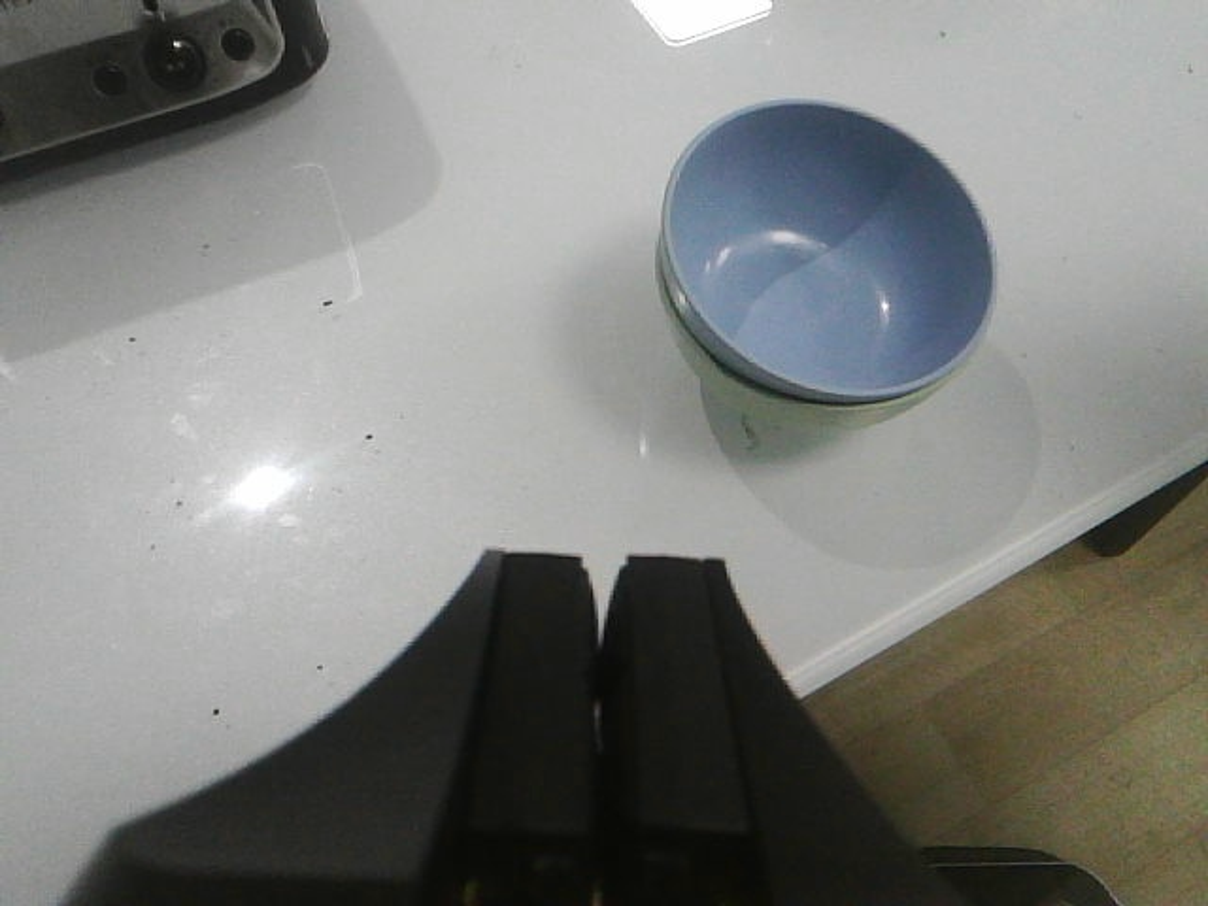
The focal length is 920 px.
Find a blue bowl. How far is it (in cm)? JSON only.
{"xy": [827, 263], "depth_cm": 41.7}
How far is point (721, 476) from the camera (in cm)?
37.8
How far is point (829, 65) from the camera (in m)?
0.50
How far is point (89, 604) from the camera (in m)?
0.35
